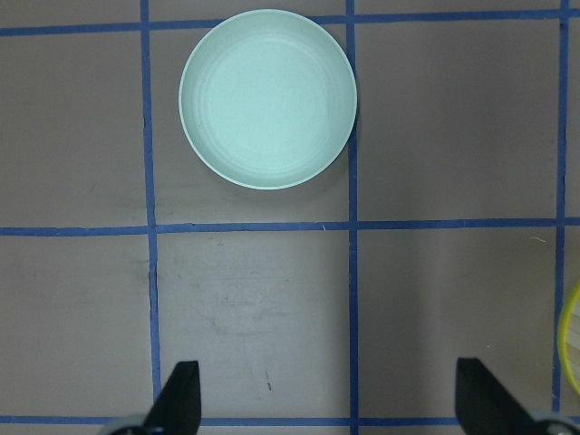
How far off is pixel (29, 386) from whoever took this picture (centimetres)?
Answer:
52.0
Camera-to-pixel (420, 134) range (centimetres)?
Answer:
49.1
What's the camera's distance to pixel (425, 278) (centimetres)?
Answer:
49.9
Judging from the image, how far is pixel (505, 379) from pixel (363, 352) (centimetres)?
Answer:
17.2
